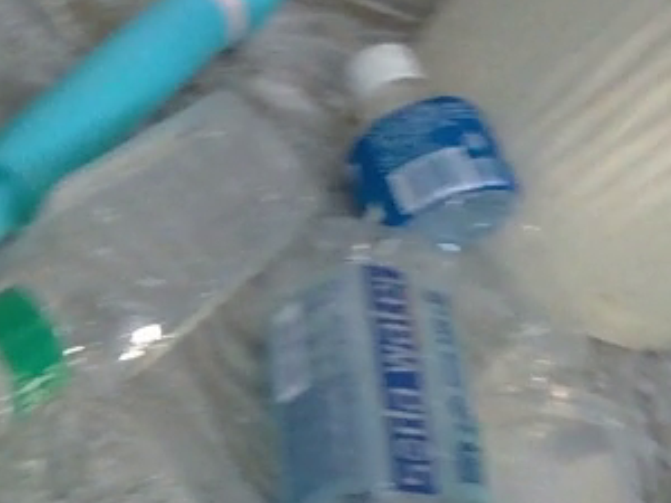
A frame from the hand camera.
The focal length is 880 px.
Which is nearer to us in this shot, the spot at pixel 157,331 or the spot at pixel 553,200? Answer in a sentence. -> Checking the spot at pixel 157,331 against the spot at pixel 553,200, the one with less depth is the spot at pixel 157,331.
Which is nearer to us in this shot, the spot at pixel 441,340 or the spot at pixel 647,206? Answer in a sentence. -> Checking the spot at pixel 441,340 against the spot at pixel 647,206, the one with less depth is the spot at pixel 441,340.
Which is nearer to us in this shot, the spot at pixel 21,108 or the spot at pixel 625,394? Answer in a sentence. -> Checking the spot at pixel 21,108 against the spot at pixel 625,394, the one with less depth is the spot at pixel 21,108.
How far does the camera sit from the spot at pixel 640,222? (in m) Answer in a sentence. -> The photo places the spot at pixel 640,222 at a depth of 0.365 m.
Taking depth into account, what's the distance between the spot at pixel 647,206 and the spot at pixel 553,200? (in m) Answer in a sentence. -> A string stretched from the spot at pixel 647,206 to the spot at pixel 553,200 would measure 0.040 m.
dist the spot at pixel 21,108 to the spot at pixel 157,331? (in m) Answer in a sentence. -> The 3D distance between the spot at pixel 21,108 and the spot at pixel 157,331 comes to 0.122 m.
